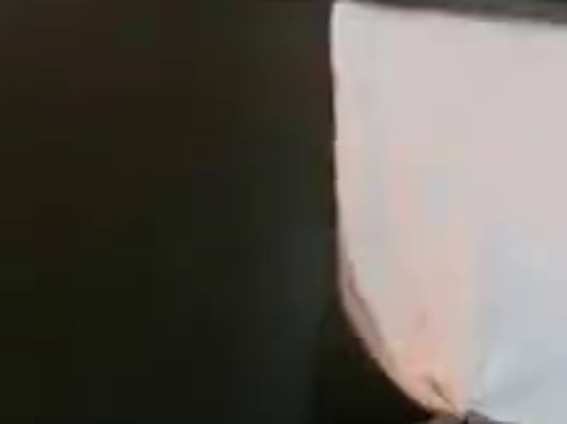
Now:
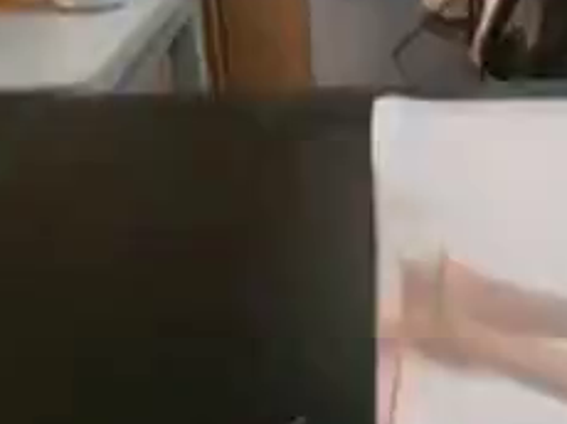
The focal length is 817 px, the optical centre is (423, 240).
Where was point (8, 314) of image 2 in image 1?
[45, 103]
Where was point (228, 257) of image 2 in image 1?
[205, 87]
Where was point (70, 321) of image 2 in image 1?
[89, 114]
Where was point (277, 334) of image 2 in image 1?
[235, 140]
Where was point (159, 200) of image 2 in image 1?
[154, 41]
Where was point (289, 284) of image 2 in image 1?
[248, 111]
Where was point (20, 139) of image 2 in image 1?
out of view
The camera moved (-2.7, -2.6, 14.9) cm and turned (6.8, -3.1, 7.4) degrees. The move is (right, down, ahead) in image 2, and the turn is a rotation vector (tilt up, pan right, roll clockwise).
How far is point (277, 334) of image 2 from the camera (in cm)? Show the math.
In image 1: (235, 140)
Lens distortion: small
With the camera's turn undone = (235, 140) rotated by (-6.8, 3.1, -7.4) degrees = (277, 260)
Shift in y = 260 - 334 = -74 px
Pixels from centre = 260 - 240 = 20 px
Depth = (focal length * move down - pixels from centre * move ahead) / shift = (817 * (-2.6) - 20 * 14.9) / (-74) = (-2124.2 - 298) / (-74) = -2422.2 / (-74) = 32.7 cm
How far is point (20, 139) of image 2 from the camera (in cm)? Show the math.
In image 1: out of view, so can't triangulate
Estimated depth: about 49.5 cm
